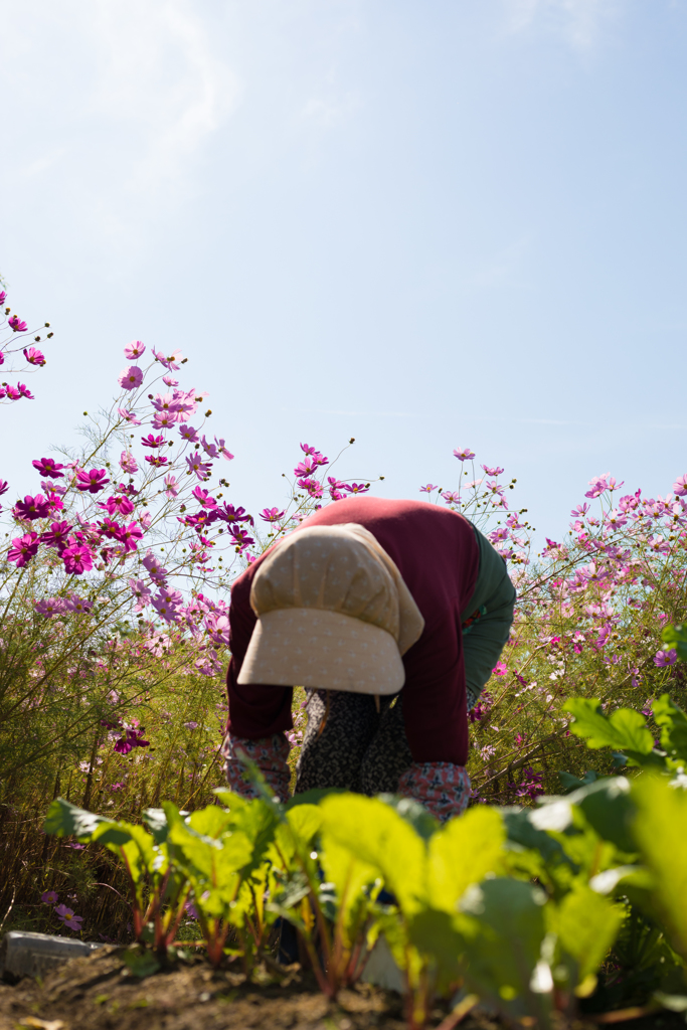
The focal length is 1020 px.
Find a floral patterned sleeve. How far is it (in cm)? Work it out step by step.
Location: (438, 787)
Opposite edges: (401, 776), (469, 799)
Span in the image = √((469 − 401)² + (799 − 776)²) = 72 px
Real span ≈ 11.2 cm
Distance = focal length × real span / span in the image = 1020 × 11.2 / 72 = 158.7 cm
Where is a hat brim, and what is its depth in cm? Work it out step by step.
Location: (323, 653)
Opposite edges: (248, 645), (400, 661)
Span in the image = √((400 − 248)² + (661 − 645)²) = 153 px
Real span ≈ 22.2 cm
Distance = focal length × real span / span in the image = 1020 × 22.2 / 153 = 148.0 cm
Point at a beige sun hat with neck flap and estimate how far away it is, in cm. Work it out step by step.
Location: (331, 615)
Opposite edges: (254, 630), (413, 601)
Span in the image = √((413 − 254)² + (630 − 601)²) = 162 px
Real span ≈ 23.7 cm
Distance = focal length × real span / span in the image = 1020 × 23.7 / 162 = 149.2 cm
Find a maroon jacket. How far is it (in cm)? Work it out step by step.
Location: (425, 661)
Opposite edges: (254, 737), (471, 525)
Span in the image = √((471 − 254)² + (737 − 525)²) = 303 px
Real span ≈ 51.2 cm
Distance = focal length × real span / span in the image = 1020 × 51.2 / 303 = 172.4 cm
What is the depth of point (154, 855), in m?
1.248
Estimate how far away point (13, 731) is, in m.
2.379
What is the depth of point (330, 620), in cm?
149.4
